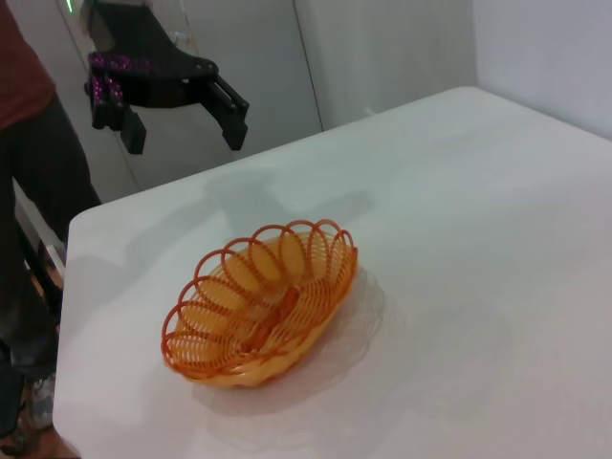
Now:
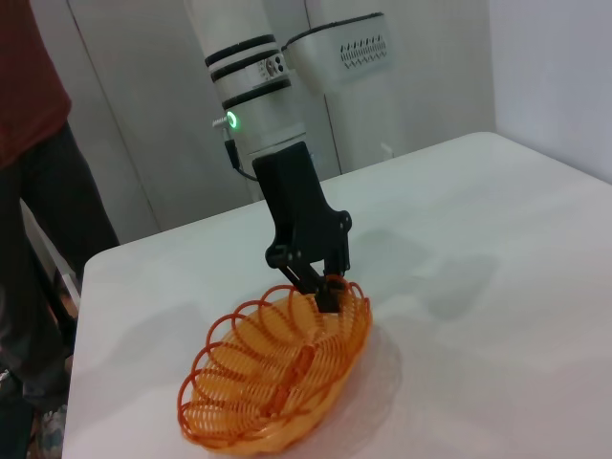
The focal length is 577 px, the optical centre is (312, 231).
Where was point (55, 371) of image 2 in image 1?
[45, 341]
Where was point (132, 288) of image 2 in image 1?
[117, 245]
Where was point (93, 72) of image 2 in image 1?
[69, 37]
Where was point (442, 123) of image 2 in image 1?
[424, 81]
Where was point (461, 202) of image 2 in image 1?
[442, 154]
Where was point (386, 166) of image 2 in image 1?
[368, 123]
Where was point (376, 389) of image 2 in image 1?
[359, 331]
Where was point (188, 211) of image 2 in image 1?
[172, 179]
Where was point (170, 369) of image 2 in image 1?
[157, 320]
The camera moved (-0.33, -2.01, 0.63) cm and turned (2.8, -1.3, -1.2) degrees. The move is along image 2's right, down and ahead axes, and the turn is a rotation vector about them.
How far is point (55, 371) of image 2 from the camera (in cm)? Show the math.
Match in image 1: (45, 341)
Lens distortion: small
With the camera's turn undone = (45, 341) rotated by (-2.8, 1.3, 1.2) degrees = (56, 364)
Shift in y = 364 - 371 = -7 px, too small to triangulate
Estimated depth ≈ 153.7 cm
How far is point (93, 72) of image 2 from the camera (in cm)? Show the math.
Match in image 1: (69, 37)
Lens distortion: small
With the camera's turn undone = (69, 37) rotated by (-2.8, 1.3, 1.2) degrees = (92, 65)
Shift in y = 65 - 72 = -7 px, too small to triangulate
Estimated depth ≈ 160.2 cm
